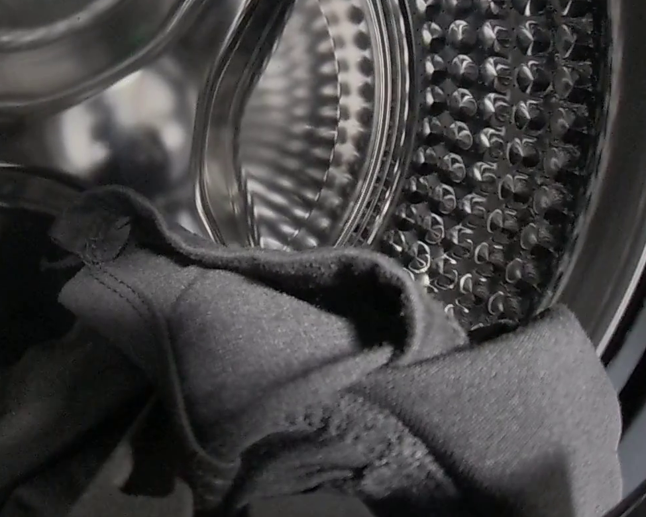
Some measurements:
Comparing the surface at (237, 230) and the surface at (138, 14), the smaller distance from the camera belongs to the surface at (138, 14).
The direct distance between the surface at (35, 199) and the surface at (46, 7) works out to 112 mm.
The picture puts the surface at (46, 7) at a depth of 109 mm.
From the lens, the surface at (24, 168) is about 137 mm away.
The camera sees the surface at (73, 111) at a depth of 140 mm.
